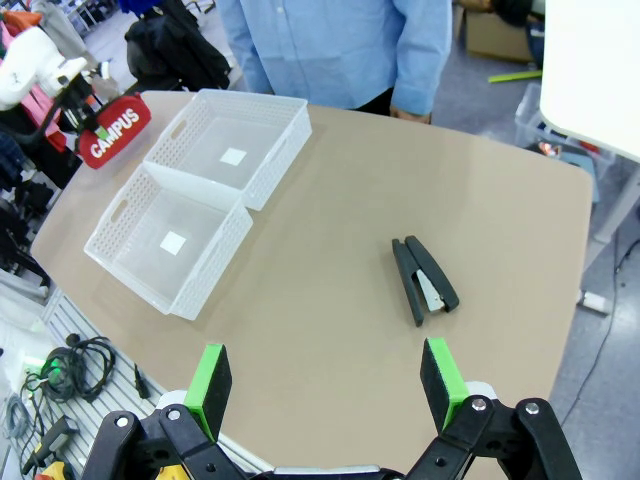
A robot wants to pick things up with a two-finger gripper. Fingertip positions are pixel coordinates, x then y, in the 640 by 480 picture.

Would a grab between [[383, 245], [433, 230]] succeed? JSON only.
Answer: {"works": false, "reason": "slips"}

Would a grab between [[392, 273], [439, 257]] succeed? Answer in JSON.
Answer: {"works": true}

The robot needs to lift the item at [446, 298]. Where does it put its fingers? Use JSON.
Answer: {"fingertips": [[396, 288], [449, 272]]}

